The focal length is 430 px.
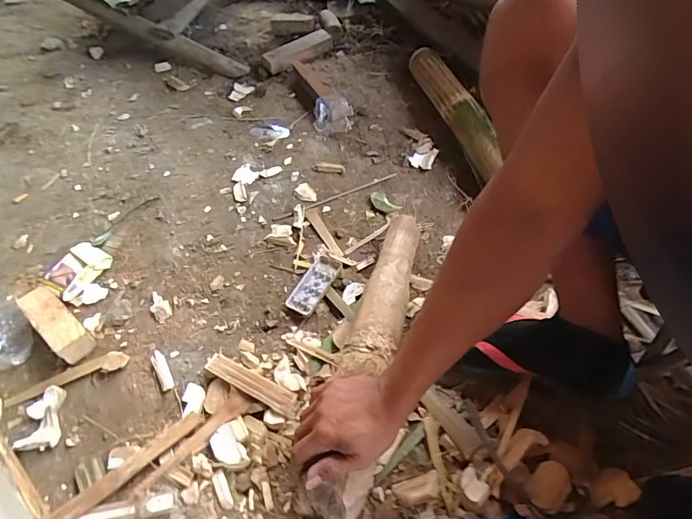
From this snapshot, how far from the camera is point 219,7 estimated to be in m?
1.339

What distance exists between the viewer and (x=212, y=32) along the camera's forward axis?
129.0cm

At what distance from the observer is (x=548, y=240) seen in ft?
1.149

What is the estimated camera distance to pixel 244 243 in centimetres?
74.7

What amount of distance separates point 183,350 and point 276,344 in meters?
0.137

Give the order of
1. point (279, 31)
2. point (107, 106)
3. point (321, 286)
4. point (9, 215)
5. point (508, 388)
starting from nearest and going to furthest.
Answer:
point (508, 388)
point (321, 286)
point (9, 215)
point (107, 106)
point (279, 31)

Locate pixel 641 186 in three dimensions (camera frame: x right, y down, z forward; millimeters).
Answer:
(215, -52, 325)

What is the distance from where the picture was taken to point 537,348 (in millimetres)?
564

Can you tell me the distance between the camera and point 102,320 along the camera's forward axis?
0.663 metres

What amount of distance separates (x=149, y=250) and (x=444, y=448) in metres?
0.564

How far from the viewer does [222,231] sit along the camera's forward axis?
2.487 feet

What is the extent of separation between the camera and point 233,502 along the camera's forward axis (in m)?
0.510

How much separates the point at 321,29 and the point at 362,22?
0.418 feet

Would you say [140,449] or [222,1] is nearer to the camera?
[140,449]

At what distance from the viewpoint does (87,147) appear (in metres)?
0.937

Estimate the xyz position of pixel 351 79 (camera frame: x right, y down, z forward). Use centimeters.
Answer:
(1.2, -44.8, 110.9)

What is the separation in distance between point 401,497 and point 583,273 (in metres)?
0.330

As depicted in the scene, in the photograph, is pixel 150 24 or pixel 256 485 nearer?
pixel 256 485

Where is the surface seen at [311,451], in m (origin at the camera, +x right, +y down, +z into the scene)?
(-0.036, 0.201, 0.441)

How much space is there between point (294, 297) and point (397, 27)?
0.899 meters

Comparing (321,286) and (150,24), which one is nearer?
(321,286)

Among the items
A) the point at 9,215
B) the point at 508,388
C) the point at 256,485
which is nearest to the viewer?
the point at 256,485

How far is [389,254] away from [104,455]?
47.3 cm
